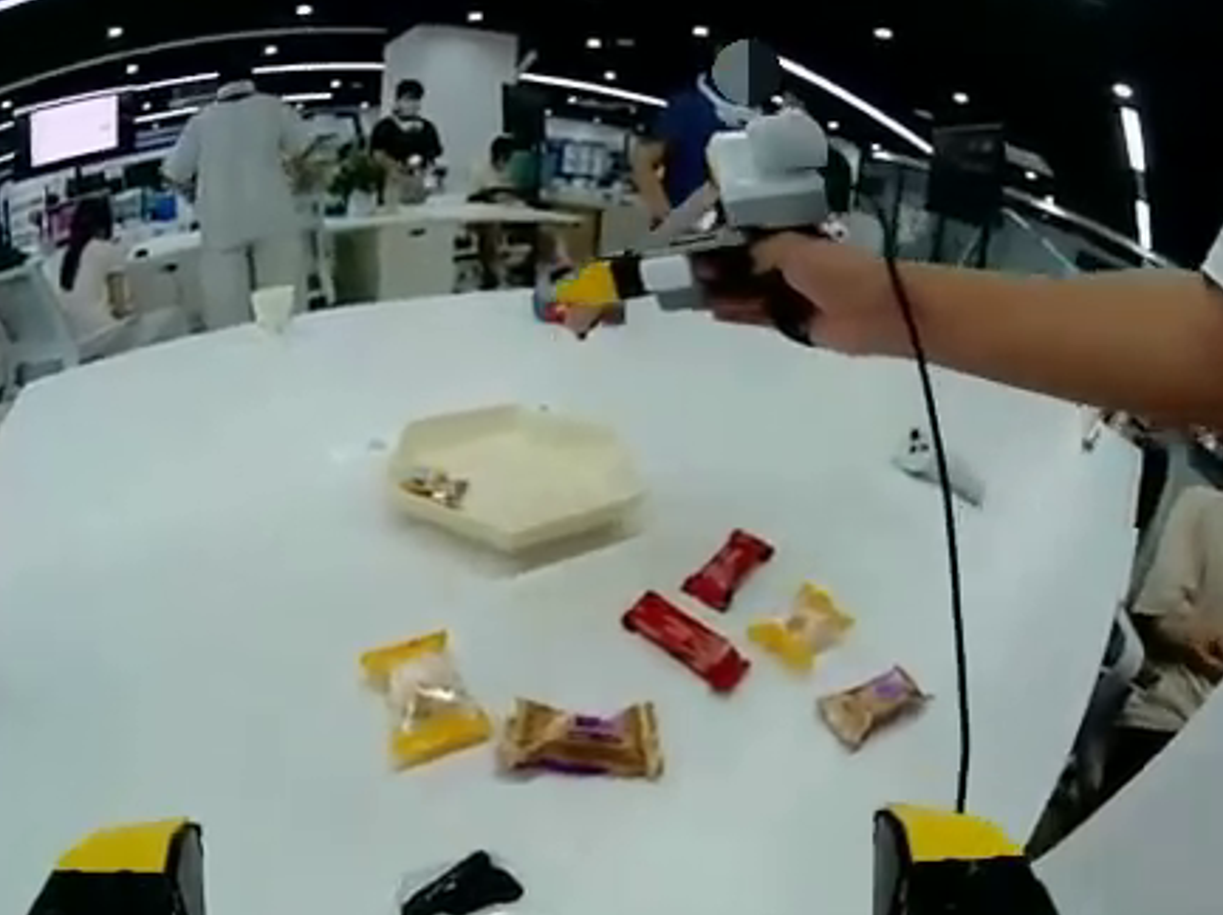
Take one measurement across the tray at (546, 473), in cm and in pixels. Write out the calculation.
Real size: about 20.7 cm
Edge pixels: (391, 478), (639, 478)
Size in pixels = 639 - 391 = 248 px
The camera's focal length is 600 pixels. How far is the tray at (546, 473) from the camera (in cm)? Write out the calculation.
Distance = focal length * real size / size in pixels = 600 * 20.7 / 248 = 50.1 cm
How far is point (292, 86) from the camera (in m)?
4.534
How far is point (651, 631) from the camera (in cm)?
36.5
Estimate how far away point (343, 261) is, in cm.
278.9
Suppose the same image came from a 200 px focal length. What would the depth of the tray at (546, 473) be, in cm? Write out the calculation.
Distance = focal length * real size / size in pixels = 200 * 20.7 / 248 = 16.7 cm
